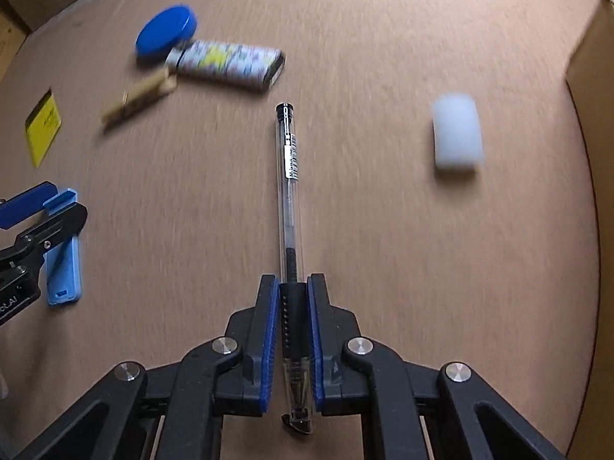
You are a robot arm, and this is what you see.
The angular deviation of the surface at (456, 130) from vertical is 79°.
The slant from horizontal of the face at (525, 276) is 0°.
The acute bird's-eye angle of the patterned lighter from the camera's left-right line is 25°.
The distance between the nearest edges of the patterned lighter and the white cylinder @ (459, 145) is 80 mm.
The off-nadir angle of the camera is 18°.
